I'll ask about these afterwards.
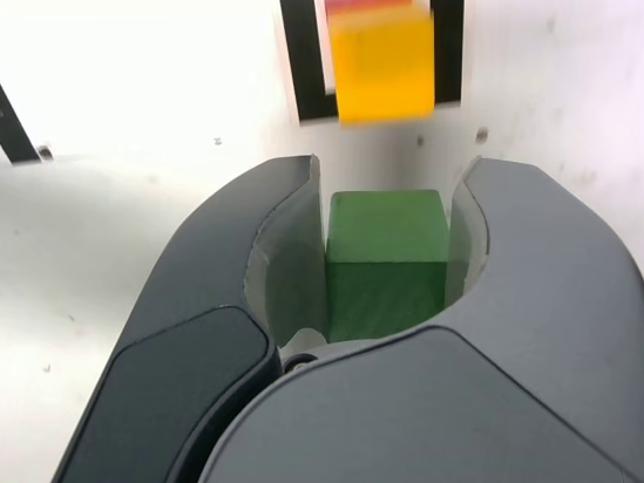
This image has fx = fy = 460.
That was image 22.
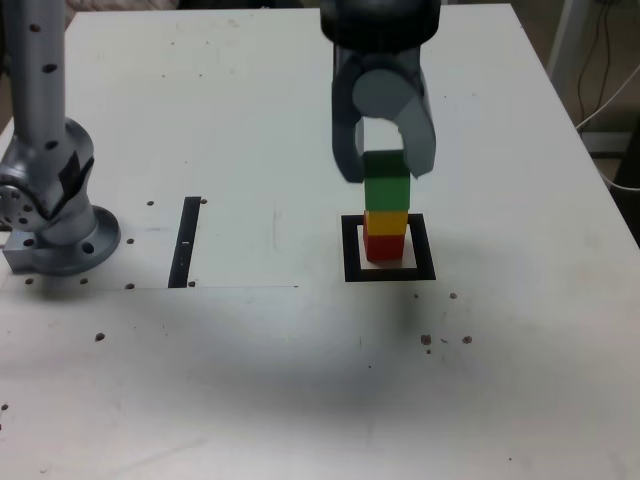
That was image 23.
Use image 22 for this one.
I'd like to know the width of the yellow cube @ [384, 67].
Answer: Just about 3.9 centimetres.
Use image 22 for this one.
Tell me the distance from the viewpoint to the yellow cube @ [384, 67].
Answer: That's 18.1 centimetres.
